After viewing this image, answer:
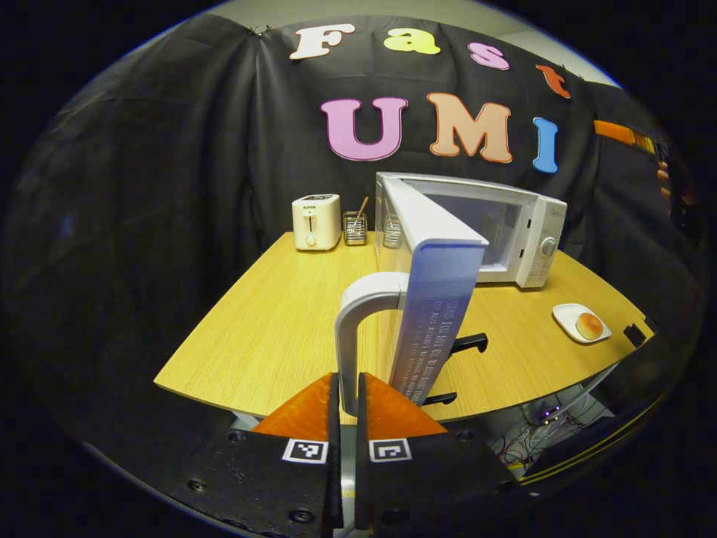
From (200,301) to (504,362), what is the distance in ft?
2.409

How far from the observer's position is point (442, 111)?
641 millimetres

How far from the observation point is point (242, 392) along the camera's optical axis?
0.232 metres

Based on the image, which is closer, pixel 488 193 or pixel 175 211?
pixel 488 193

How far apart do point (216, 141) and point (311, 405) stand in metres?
0.850

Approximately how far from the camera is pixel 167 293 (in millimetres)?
450

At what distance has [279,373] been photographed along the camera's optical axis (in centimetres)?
27.3

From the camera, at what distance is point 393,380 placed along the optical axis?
129 mm

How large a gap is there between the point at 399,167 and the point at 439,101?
348 mm

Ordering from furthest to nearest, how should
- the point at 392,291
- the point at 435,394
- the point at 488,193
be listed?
the point at 488,193, the point at 435,394, the point at 392,291

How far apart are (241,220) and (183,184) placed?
32.5 cm

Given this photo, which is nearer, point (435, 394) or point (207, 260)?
point (435, 394)

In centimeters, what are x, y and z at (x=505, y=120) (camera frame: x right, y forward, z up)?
(57.8, 62.1, 65.7)

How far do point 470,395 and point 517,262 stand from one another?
0.383 metres

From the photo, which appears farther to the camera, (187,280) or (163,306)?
(187,280)

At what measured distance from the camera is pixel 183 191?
1.584 ft

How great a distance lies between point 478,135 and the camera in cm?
67.2

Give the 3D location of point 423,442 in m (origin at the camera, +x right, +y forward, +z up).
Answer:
(0.024, 0.061, -0.069)

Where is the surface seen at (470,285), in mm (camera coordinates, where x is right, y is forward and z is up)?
(50, 98, -8)

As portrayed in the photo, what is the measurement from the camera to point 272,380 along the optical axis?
259mm

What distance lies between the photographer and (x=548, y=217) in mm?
372

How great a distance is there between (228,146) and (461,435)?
3.037ft

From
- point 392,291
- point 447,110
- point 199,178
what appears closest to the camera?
point 392,291
